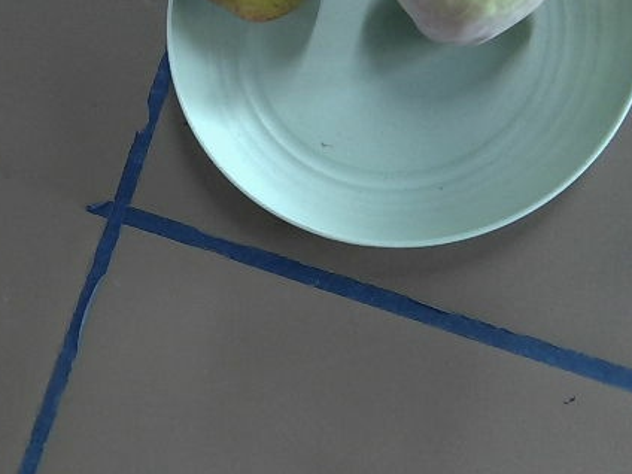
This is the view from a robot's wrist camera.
d(the spot at pixel (257, 79), the spot at pixel (585, 182)) (millimeters): 168
the spot at pixel (352, 285) depth from viewpoint (millimeters): 350
the spot at pixel (585, 182) depth from viewpoint (millimeters): 340
